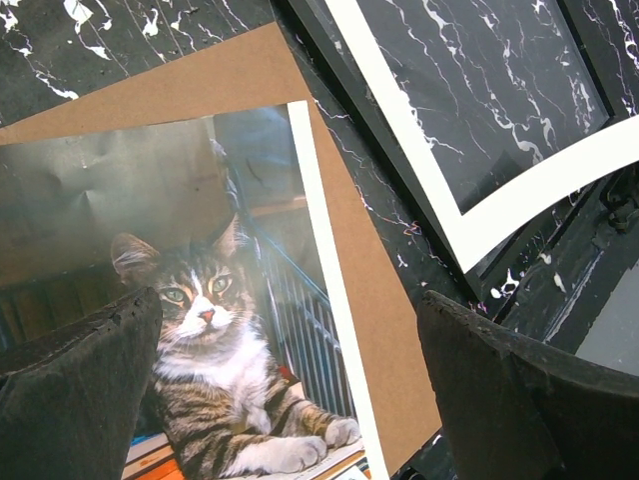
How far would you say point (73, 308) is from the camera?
278 mm

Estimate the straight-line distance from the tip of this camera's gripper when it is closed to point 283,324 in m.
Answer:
0.209

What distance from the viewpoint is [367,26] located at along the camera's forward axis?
39.7 cm

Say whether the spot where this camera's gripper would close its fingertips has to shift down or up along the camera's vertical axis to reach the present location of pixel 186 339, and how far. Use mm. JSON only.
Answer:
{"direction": "down", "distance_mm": 54}

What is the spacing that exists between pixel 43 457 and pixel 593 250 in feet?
2.047

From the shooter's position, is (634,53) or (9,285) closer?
(9,285)

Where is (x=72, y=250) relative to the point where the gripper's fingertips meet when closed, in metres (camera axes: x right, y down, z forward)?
(-0.154, -0.012, 0.129)

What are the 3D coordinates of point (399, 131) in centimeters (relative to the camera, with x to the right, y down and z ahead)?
(7.5, -10.2, 41.2)

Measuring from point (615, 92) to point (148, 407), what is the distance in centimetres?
66.1

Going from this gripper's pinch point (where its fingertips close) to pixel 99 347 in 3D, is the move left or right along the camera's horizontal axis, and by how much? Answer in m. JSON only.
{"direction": "left", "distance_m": 0.041}

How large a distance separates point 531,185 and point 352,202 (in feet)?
0.718

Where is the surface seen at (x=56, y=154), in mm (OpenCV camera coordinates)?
(-174, -56, 274)

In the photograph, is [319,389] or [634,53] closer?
[319,389]

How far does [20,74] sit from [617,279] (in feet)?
2.229

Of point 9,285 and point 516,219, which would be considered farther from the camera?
point 516,219

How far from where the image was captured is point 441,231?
0.422 meters

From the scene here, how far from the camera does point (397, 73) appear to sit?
41.3 centimetres

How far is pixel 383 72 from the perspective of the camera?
1.326 feet

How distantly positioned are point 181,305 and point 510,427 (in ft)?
0.870

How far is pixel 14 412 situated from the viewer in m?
0.068

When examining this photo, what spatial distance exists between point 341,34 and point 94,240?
0.269 metres

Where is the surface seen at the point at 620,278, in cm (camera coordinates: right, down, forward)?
(39.4, 5.1, 58.3)

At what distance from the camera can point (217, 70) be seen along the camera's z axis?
12.92 inches

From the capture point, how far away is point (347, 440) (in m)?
0.379

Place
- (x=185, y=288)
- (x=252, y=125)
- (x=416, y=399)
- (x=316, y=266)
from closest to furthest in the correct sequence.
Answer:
(x=185, y=288), (x=252, y=125), (x=316, y=266), (x=416, y=399)

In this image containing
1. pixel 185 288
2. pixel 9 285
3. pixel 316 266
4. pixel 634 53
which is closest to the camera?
pixel 9 285

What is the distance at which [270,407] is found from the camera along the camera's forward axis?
344 mm
